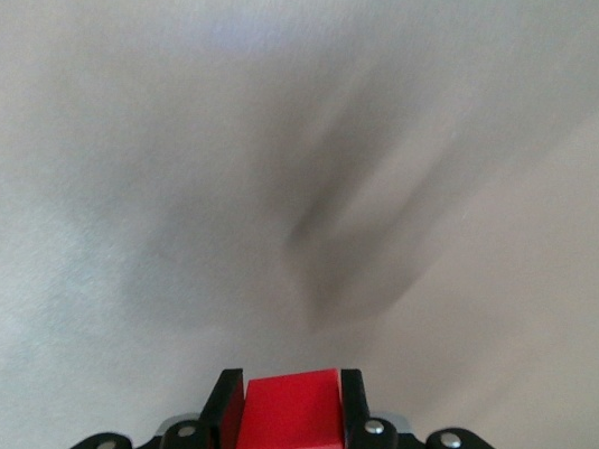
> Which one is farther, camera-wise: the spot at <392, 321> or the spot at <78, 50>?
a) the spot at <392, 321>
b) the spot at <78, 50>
a)
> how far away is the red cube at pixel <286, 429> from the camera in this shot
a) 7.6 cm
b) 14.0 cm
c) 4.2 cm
b)
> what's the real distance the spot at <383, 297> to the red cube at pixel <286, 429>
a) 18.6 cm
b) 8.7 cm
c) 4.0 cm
b)
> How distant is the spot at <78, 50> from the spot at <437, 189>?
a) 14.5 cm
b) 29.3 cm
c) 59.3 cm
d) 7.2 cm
a)
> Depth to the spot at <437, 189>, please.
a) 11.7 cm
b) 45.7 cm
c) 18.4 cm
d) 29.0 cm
c)
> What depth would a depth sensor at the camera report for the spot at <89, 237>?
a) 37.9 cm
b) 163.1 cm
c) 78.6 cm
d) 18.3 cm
d)
